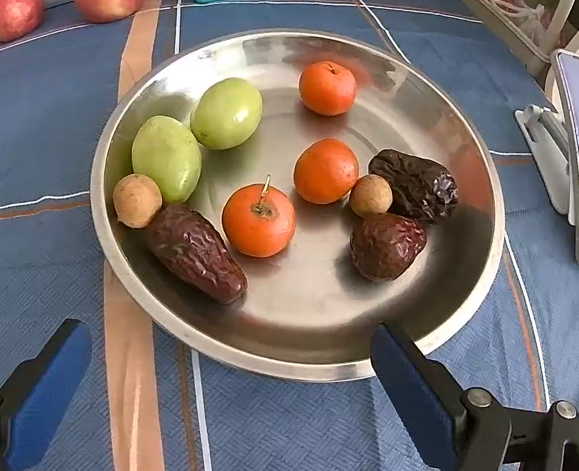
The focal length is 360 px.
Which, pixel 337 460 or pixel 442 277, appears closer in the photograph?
pixel 337 460

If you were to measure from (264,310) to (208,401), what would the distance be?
52 millimetres

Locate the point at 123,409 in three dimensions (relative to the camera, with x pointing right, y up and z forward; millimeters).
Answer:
(-76, -85, 143)

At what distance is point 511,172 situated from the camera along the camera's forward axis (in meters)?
0.239

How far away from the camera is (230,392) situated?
0.505 ft

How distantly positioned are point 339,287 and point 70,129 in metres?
0.210

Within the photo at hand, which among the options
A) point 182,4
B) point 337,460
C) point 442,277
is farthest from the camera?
point 182,4

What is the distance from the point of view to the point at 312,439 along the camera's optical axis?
0.484 feet

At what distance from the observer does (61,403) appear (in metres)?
0.074

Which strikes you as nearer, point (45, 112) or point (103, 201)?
point (103, 201)

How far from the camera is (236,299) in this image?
0.564ft

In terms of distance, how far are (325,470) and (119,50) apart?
13.13 inches

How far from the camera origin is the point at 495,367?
17.1 centimetres

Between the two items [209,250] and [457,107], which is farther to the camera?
[457,107]

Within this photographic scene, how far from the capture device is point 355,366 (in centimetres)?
13.4

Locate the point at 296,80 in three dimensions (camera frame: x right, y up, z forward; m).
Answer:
(0.008, 0.114, 0.247)

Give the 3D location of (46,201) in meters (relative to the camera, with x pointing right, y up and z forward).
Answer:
(-0.153, 0.021, 0.186)

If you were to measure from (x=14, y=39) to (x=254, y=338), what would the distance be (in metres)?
0.415

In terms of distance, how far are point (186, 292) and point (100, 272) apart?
5.4 cm

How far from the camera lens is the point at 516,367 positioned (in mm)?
172

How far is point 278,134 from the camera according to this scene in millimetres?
228

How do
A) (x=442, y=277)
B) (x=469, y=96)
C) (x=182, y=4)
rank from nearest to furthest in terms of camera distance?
1. (x=442, y=277)
2. (x=469, y=96)
3. (x=182, y=4)

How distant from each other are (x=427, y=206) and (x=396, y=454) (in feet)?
0.424
